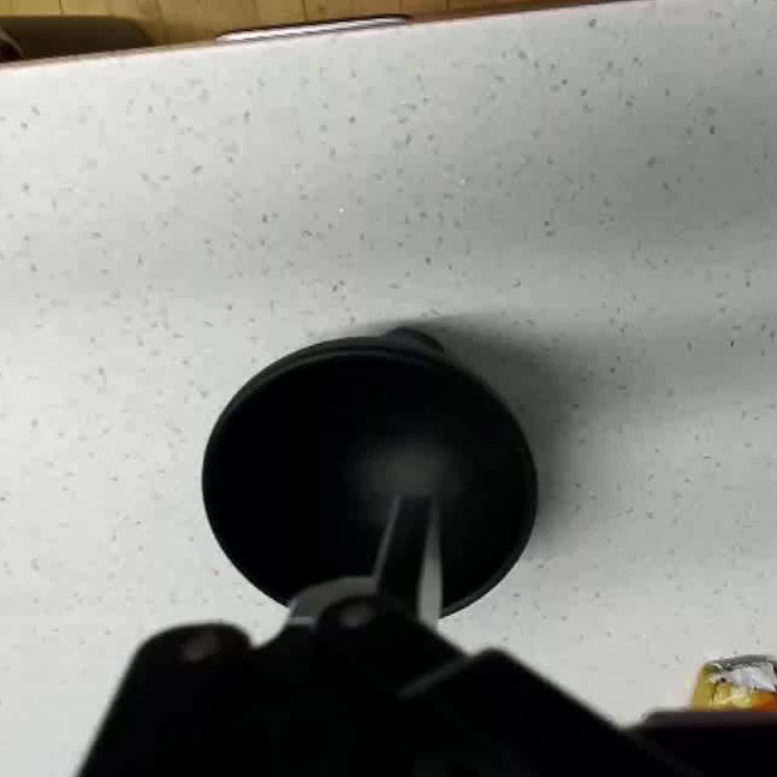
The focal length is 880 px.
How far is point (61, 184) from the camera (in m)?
0.325
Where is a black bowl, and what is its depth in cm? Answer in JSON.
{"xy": [365, 422], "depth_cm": 36.8}
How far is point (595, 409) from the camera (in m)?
0.379
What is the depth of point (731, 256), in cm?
35.0
